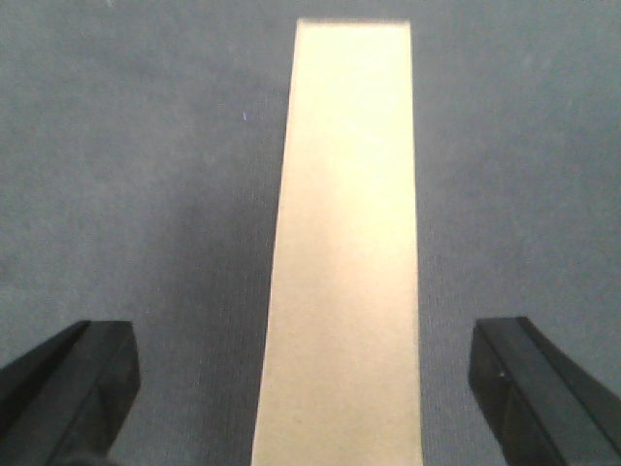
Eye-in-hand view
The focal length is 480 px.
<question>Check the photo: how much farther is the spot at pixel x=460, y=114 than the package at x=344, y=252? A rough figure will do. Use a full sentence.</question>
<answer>The range offset of the spot at pixel x=460, y=114 beyond the package at x=344, y=252 is 19 cm.</answer>
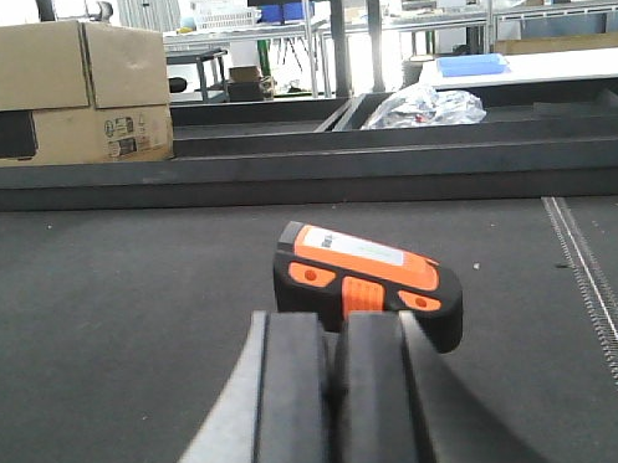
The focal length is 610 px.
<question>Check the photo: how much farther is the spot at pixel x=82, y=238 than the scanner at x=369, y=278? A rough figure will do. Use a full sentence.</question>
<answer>The range offset of the spot at pixel x=82, y=238 beyond the scanner at x=369, y=278 is 56 cm.</answer>
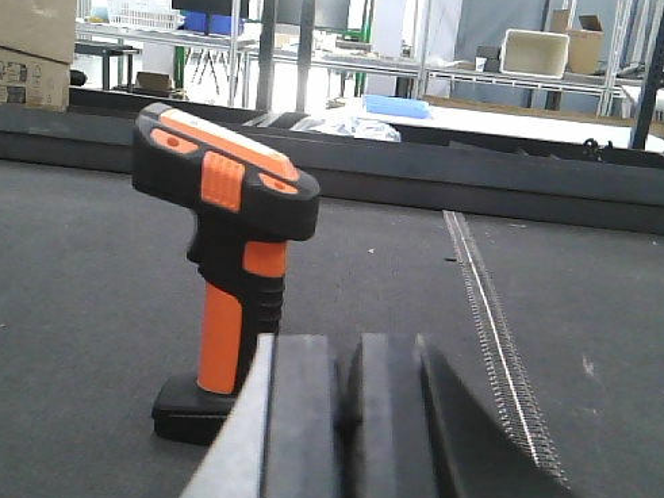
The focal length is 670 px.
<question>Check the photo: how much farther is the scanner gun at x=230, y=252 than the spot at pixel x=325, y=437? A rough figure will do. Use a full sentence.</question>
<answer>The range offset of the scanner gun at x=230, y=252 beyond the spot at pixel x=325, y=437 is 27 cm.</answer>
